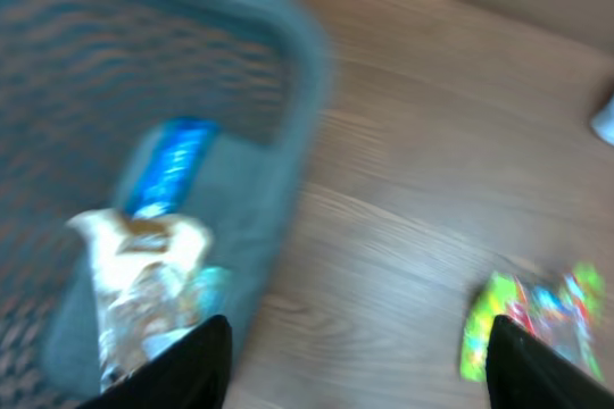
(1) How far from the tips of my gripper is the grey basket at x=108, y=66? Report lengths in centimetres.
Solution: My estimate: 41.7cm.
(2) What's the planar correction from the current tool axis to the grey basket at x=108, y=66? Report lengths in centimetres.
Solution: It's 25.3cm left and 3.6cm up.
